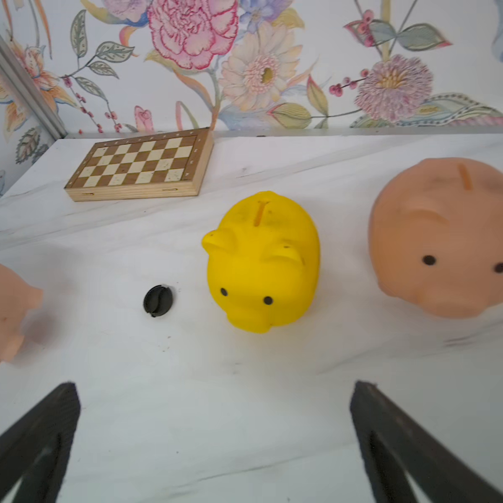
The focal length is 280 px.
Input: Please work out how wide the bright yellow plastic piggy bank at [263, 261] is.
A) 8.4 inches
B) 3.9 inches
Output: B) 3.9 inches
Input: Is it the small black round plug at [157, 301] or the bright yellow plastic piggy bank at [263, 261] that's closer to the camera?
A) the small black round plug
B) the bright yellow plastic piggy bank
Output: B) the bright yellow plastic piggy bank
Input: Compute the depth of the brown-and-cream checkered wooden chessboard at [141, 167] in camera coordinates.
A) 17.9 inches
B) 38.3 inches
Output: A) 17.9 inches
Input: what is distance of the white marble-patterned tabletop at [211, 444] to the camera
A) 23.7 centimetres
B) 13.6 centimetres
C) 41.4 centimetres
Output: A) 23.7 centimetres
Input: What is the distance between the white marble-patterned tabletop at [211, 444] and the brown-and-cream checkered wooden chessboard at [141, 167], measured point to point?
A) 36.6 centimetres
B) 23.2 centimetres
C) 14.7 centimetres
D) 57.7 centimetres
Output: A) 36.6 centimetres
